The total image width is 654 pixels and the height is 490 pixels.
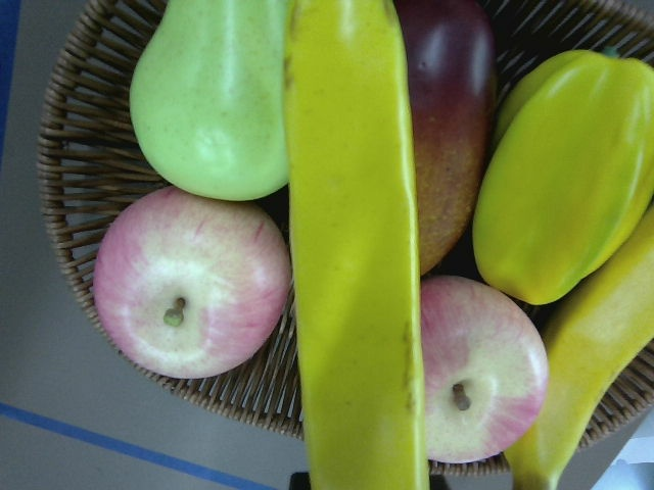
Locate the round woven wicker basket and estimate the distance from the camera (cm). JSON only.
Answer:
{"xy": [66, 164], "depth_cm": 22.5}

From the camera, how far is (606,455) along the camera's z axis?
31.3cm

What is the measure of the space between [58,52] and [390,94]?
20.1cm

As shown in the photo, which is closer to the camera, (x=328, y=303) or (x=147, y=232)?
(x=328, y=303)

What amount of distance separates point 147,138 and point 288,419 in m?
0.168

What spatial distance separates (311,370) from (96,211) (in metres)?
0.155

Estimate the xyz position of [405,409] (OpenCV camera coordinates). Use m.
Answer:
(0.022, 0.047, 0.133)

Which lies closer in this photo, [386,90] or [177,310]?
[386,90]

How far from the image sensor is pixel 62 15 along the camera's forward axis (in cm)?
23.3

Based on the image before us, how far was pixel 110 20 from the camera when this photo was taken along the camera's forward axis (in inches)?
7.87

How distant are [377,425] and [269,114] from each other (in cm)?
11.0

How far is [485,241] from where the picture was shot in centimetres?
19.9

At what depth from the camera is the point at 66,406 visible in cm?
31.0

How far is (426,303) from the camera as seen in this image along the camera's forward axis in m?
0.210

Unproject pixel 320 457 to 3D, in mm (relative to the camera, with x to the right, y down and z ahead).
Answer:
(-2, 63, 138)

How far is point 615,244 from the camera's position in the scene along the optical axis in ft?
0.636

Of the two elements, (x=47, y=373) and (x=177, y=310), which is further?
(x=47, y=373)

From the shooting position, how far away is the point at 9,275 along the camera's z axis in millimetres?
280
